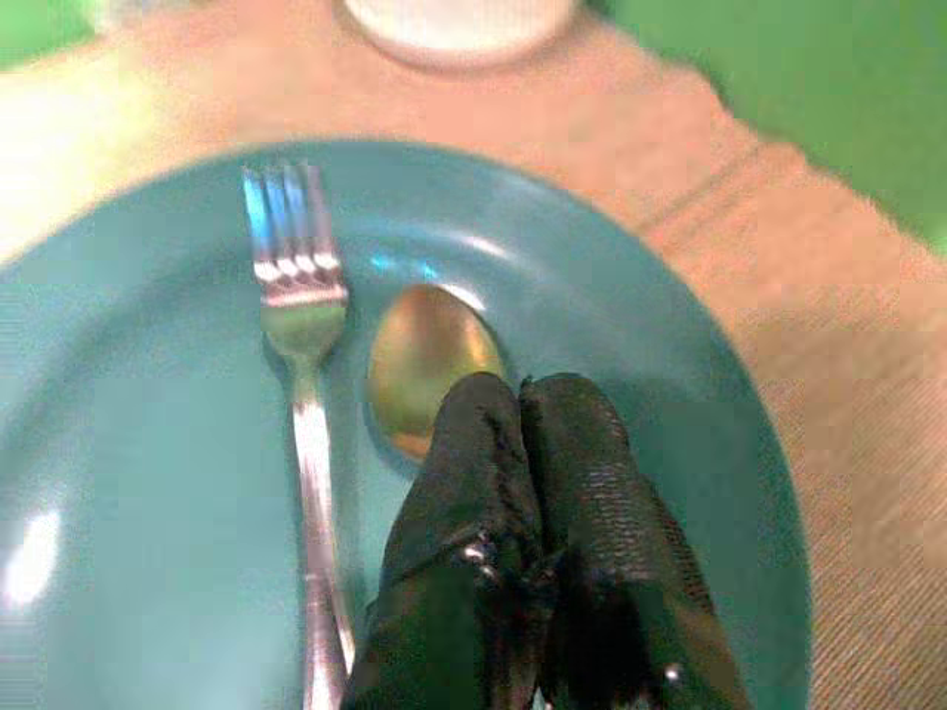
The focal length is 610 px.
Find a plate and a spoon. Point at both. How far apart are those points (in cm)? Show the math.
Plate: at (153, 592), depth ~ 14.4 cm
Spoon: at (432, 340), depth ~ 15.7 cm
Gap across the image ~ 9.0 cm
Depth gap = 15.7 - 14.4 = 1.3 cm
Total distance = sqrt(gap across the image**2 + depth gap**2) = sqrt(9.0**2 + 1.3**2) = 9.1 cm
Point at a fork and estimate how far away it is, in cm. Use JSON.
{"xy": [298, 266], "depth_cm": 17.7}
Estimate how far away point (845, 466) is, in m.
0.17
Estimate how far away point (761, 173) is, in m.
0.23
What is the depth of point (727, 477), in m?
0.15
